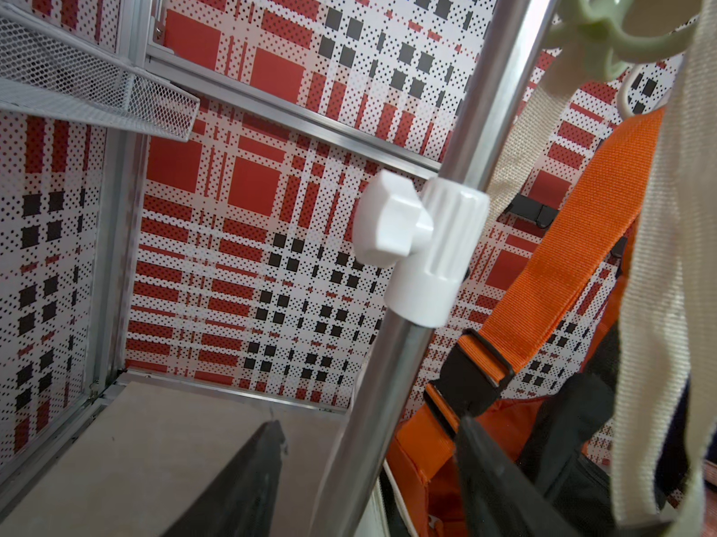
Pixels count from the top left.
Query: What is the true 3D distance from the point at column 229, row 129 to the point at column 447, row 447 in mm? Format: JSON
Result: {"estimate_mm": 465}
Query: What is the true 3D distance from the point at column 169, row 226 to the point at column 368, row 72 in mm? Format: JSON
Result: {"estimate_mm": 378}
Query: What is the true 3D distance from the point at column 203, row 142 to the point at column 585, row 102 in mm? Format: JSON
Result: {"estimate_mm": 605}
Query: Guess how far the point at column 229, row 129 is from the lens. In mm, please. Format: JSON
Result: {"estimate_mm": 450}
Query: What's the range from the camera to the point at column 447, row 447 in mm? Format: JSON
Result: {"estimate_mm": 218}
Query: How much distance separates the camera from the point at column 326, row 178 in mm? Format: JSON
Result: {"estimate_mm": 486}
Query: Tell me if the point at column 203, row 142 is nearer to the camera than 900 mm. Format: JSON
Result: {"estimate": true}
